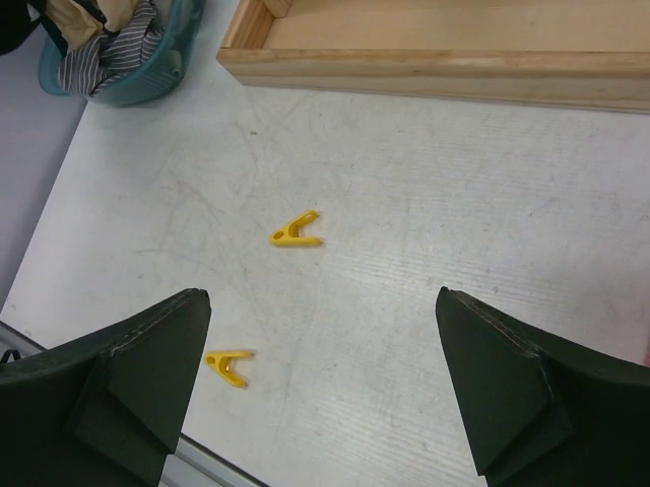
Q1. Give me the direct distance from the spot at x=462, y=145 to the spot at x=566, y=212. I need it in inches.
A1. Roughly 4.1 in

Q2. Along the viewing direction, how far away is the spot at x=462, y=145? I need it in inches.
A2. Roughly 14.3 in

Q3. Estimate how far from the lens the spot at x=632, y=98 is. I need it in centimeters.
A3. Roughly 29.5 cm

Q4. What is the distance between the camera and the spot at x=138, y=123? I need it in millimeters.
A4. Roughly 597 mm

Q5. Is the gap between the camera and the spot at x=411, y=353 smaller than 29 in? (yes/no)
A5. Yes

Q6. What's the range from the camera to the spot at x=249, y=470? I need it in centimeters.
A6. Roughly 37.0 cm

